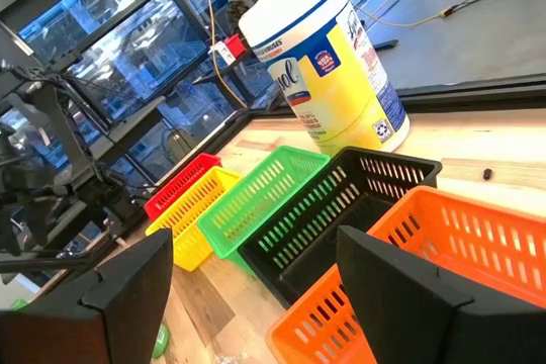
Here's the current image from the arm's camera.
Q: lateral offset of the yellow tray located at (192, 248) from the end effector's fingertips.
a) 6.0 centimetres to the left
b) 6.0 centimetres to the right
a
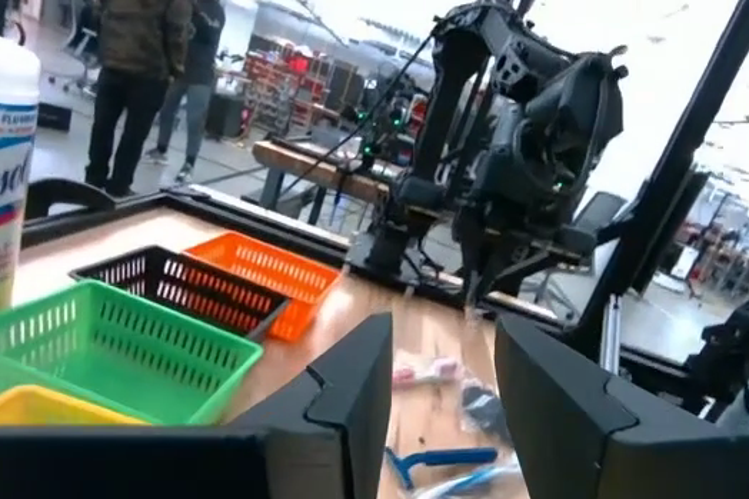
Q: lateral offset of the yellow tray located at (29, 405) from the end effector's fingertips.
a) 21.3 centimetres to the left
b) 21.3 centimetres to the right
a
